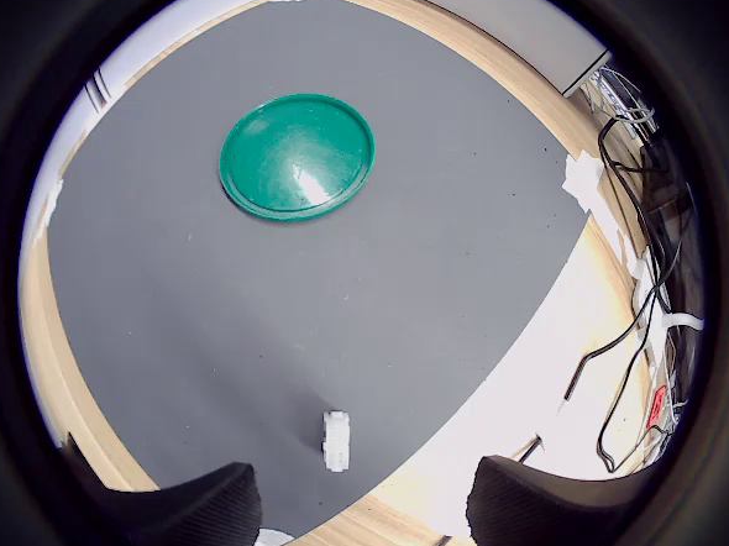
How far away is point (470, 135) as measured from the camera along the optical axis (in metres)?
0.197

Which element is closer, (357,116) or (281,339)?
(281,339)

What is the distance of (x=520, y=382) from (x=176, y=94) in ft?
1.017

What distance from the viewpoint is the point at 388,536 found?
0.476 feet

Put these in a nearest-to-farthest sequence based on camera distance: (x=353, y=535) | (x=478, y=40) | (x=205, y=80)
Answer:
(x=353, y=535) → (x=205, y=80) → (x=478, y=40)

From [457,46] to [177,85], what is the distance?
0.790 ft

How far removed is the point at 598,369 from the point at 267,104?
287 mm

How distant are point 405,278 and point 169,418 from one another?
0.152 m

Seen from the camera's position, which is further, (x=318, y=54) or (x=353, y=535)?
(x=318, y=54)

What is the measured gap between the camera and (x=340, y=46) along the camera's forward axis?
202 mm

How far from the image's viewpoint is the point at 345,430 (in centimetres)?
13.7

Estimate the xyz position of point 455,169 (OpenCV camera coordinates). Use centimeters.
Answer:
(5.3, -6.1, 19.0)

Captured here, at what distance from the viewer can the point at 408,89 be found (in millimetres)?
199

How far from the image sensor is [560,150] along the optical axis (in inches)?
8.27

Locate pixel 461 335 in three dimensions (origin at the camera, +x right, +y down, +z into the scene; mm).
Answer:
(50, 32, 172)

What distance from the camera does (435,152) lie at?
7.50 inches

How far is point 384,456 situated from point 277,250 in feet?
0.388

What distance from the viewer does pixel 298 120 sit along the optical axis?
0.594ft

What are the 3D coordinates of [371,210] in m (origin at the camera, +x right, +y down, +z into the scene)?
(0.003, -0.032, 0.179)

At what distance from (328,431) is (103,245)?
182mm

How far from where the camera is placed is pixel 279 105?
0.181m

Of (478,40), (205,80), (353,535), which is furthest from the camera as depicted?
(478,40)

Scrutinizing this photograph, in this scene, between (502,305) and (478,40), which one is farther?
(478,40)
